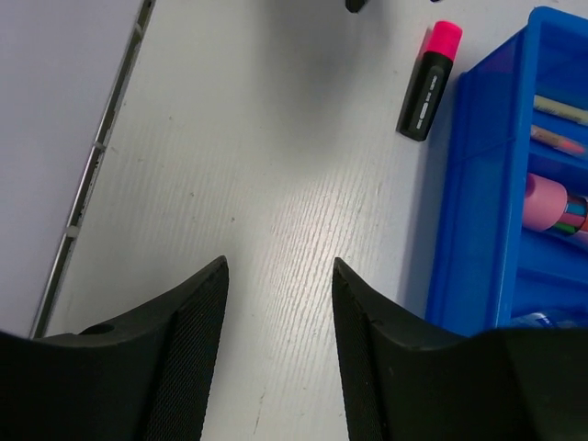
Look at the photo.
The distance from the camera to the pink marker @ (551, 204) is 10.6 inches.
Between the spot at (270, 397) and the spot at (559, 154), the one that lies farther from the camera is the spot at (559, 154).
The actual distance between the spot at (439, 260) and the pink marker @ (551, 204) is close to 3.6 inches.
Seen from the camera, the spot at (120, 141) lies at a depth of 10.3 inches.
A straight line from the spot at (151, 219) to the spot at (171, 256) would be 1.2 inches long.
